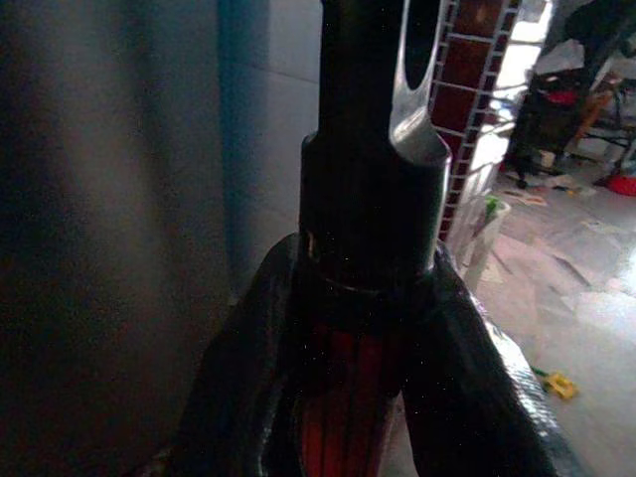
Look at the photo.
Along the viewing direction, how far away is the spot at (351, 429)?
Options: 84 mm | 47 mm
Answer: 84 mm
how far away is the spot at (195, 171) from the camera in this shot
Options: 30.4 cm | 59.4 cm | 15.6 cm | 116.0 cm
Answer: 59.4 cm
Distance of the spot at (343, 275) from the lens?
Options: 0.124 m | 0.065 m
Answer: 0.065 m
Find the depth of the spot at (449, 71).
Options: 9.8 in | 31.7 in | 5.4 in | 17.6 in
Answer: 17.6 in
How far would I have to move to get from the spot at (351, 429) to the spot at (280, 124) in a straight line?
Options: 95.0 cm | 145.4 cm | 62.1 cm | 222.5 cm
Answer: 62.1 cm
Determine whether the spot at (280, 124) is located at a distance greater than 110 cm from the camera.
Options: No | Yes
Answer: No
